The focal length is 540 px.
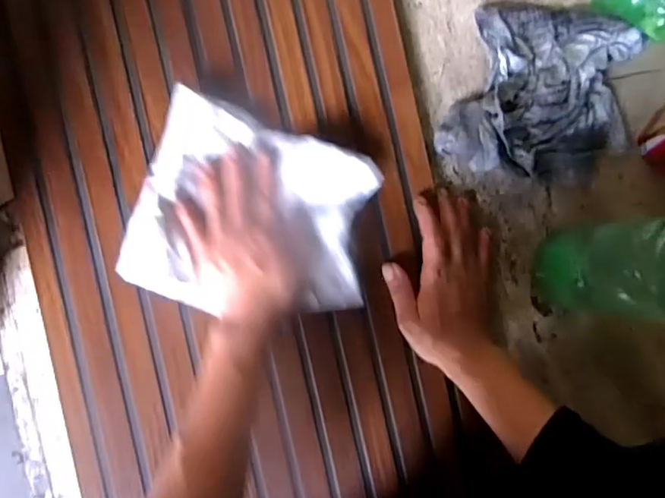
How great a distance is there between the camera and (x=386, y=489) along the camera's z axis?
0.503 metres

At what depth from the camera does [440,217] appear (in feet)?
1.641

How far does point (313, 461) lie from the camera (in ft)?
1.620

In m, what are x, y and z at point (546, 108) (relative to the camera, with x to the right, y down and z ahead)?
(0.203, -0.133, 0.515)

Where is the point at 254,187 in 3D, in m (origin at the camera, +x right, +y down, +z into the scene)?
(-0.069, -0.054, 0.481)

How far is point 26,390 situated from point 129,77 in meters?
0.297

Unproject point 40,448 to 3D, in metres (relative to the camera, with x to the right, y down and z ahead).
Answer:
(-0.262, 0.179, 0.488)

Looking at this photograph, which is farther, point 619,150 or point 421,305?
point 619,150

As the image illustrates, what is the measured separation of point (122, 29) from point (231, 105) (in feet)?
0.396

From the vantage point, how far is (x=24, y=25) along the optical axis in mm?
486

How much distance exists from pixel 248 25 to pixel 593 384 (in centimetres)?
48.1

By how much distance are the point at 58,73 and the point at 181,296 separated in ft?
0.746

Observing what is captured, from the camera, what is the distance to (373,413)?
501 millimetres

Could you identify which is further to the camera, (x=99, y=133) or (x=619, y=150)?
(x=619, y=150)

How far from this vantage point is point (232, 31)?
497 millimetres

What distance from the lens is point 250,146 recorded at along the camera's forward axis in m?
0.482

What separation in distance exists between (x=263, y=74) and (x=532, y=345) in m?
0.366

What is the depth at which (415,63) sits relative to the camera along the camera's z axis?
0.526 meters

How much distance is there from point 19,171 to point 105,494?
295 millimetres

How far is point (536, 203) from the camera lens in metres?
0.537
